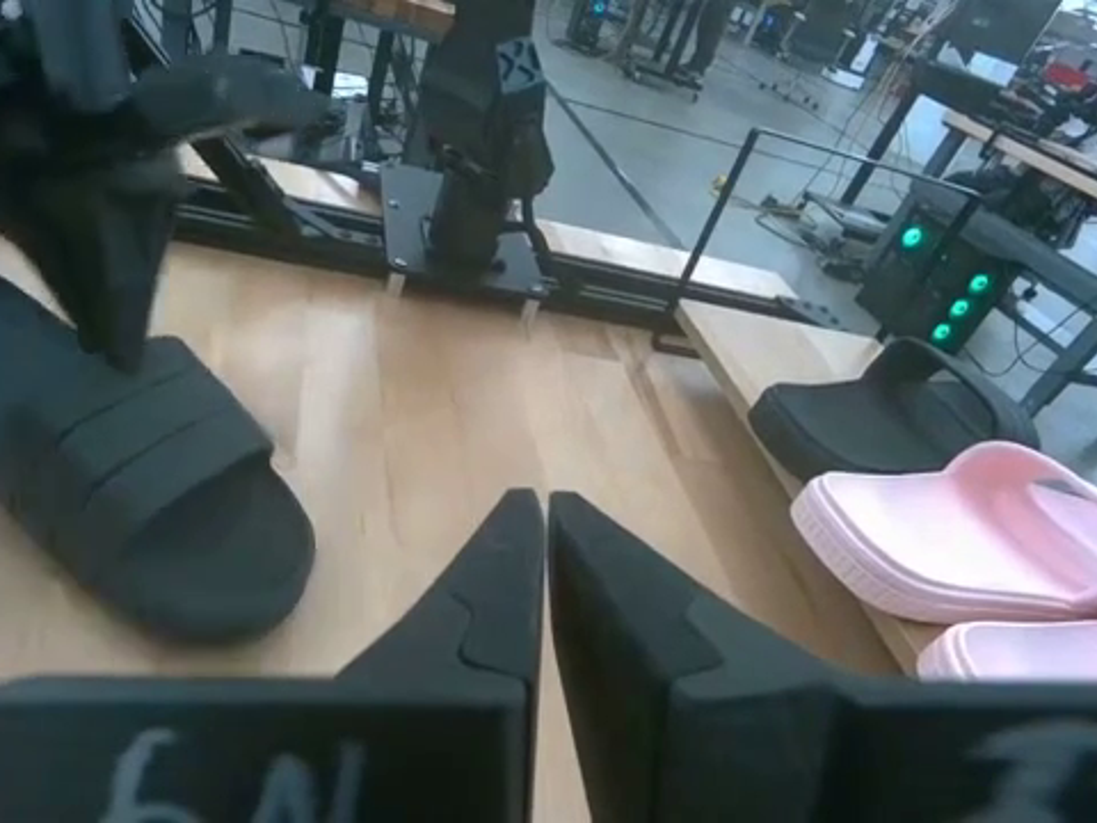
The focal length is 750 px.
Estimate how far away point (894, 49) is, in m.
3.90
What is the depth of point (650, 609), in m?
0.07
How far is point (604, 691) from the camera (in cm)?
7.9
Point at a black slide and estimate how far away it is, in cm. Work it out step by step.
Location: (122, 458)
Opposite edges: (11, 513), (184, 346)
Apparent span = √((184 - 11)² + (513 - 346)²) = 240 px
Real span ≈ 9.5 cm
Depth = focal length × real span / apparent span = 750 × 9.5 / 240 = 29.7 cm
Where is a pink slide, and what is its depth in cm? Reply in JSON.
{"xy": [990, 538], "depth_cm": 38.4}
